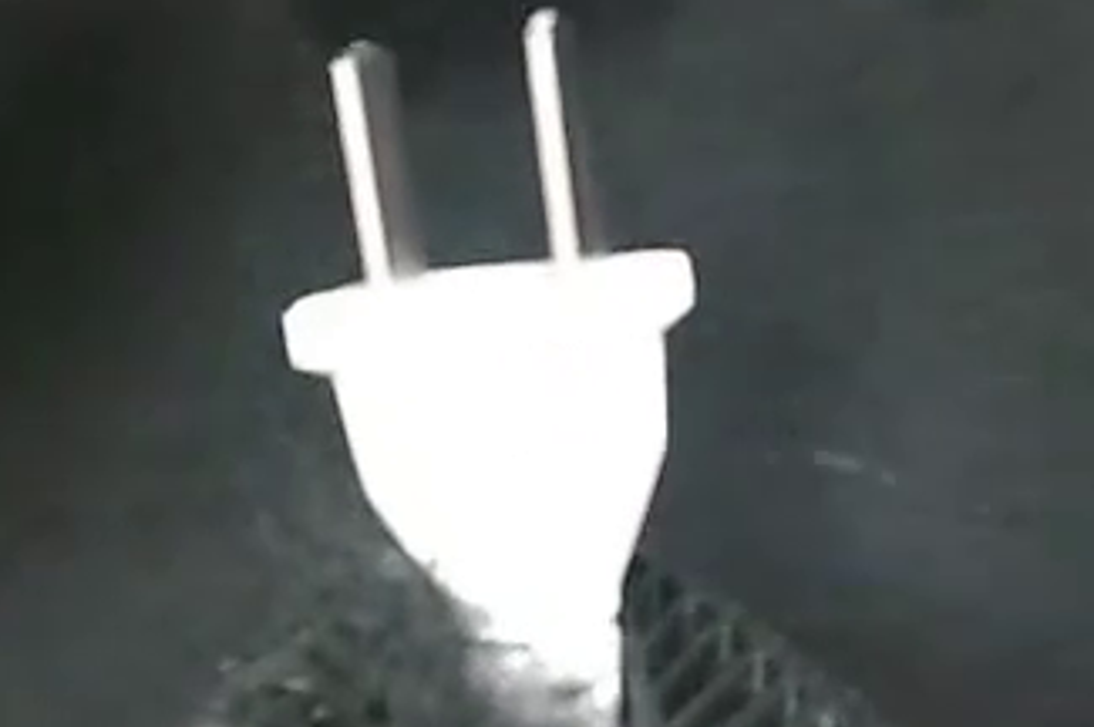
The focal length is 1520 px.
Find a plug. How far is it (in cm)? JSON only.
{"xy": [499, 382], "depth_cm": 10.6}
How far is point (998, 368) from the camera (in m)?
0.134
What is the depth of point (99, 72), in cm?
12.1
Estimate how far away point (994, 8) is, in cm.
13.0
